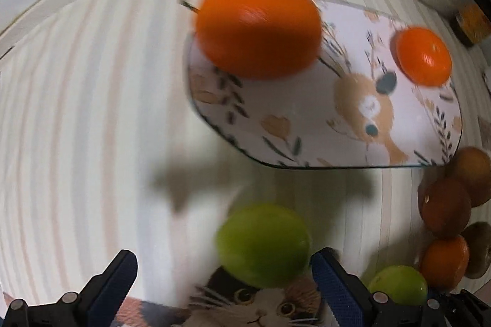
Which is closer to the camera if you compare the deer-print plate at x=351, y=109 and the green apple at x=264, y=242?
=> The green apple.
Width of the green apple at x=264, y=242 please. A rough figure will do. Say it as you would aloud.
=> Six centimetres.
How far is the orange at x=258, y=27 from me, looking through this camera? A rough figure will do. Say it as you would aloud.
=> Nine centimetres.
